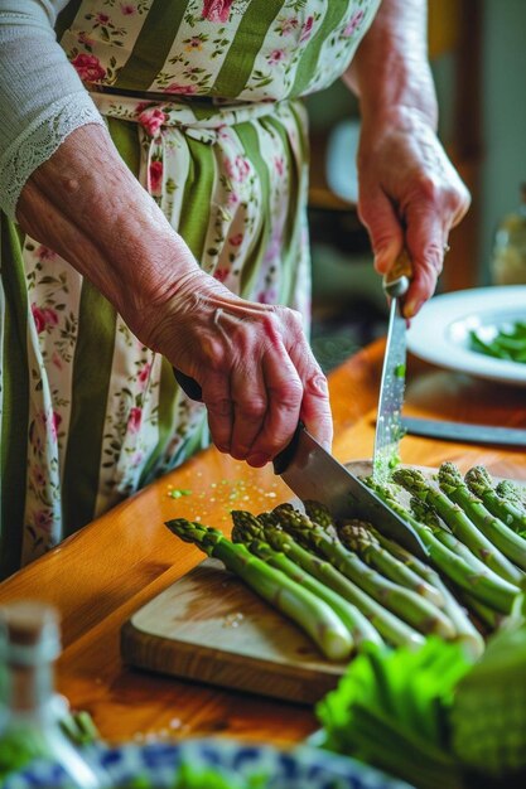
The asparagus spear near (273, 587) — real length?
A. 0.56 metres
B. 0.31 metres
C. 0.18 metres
C
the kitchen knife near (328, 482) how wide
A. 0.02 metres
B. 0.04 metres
B
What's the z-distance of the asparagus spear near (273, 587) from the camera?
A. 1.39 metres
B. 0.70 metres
A
